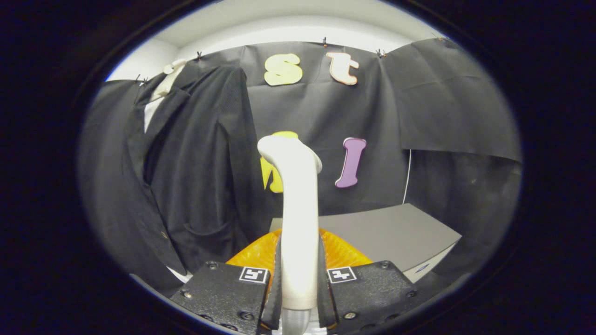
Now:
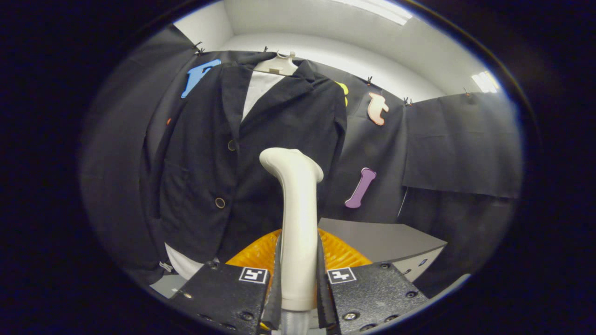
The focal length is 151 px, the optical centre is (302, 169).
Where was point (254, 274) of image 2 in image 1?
on the gripper
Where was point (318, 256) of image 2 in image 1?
on the gripper
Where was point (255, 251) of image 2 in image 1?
on the gripper
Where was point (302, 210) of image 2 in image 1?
moved
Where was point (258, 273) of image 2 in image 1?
on the gripper
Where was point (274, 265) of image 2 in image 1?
on the gripper
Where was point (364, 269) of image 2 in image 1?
on the gripper
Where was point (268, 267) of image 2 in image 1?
on the gripper
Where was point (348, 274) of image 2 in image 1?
on the gripper
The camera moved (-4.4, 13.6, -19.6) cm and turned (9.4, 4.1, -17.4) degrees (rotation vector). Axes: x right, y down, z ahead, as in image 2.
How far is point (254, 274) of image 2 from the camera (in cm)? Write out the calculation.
Same point in image 1: it moves with the camera, so can't triangulate
Depth by eye ≈ 5.5 cm
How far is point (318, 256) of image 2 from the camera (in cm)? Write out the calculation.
Same point in image 1: it moves with the camera, so can't triangulate
Depth by eye ≈ 8.6 cm
